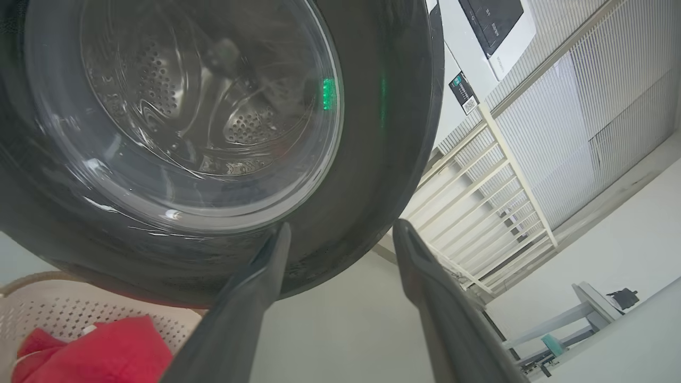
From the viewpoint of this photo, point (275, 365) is 61.4cm away.
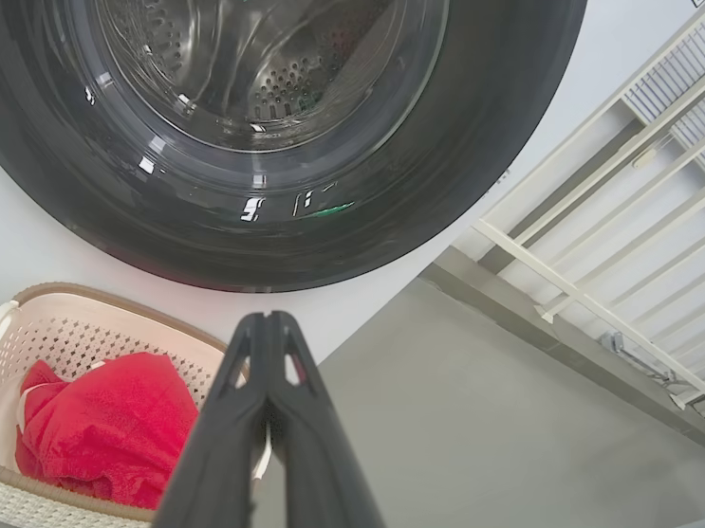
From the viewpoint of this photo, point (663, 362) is 210.8cm away.
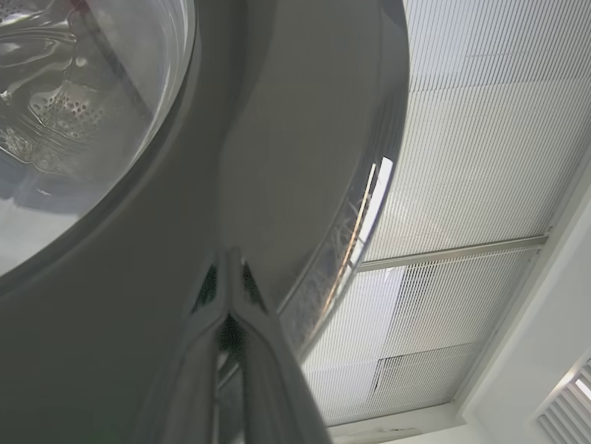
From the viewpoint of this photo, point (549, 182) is 187.6cm away.
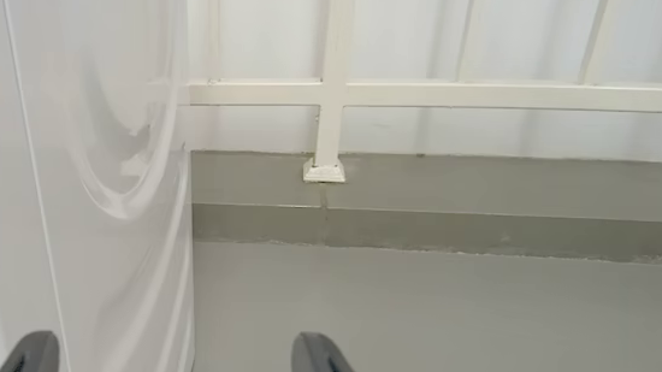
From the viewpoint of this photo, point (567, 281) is 99.3cm away.
